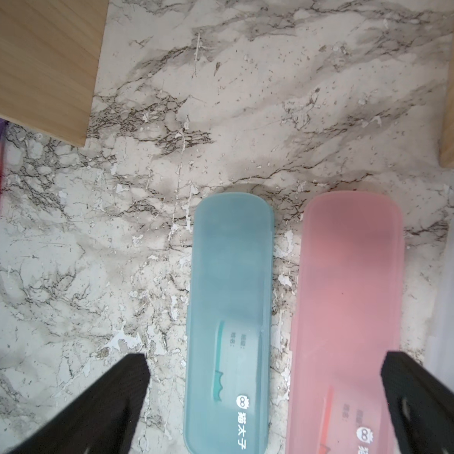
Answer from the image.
<question>Hit the pink case near (345,327) from its right side, as seen in the image: would it move toward the picture's middle?</question>
<answer>yes</answer>
<question>Which side of the image is free of the pink case near (345,327), left or right?</question>
<answer>left</answer>
